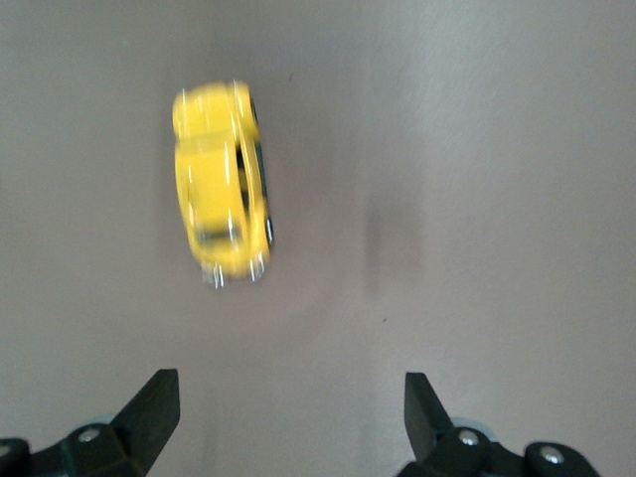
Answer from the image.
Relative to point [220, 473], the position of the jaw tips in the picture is higher.
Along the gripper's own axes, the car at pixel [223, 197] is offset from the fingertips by 0.036 meters left, 0.077 meters up and 0.033 meters forward.
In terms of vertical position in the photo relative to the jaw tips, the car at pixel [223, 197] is further up.
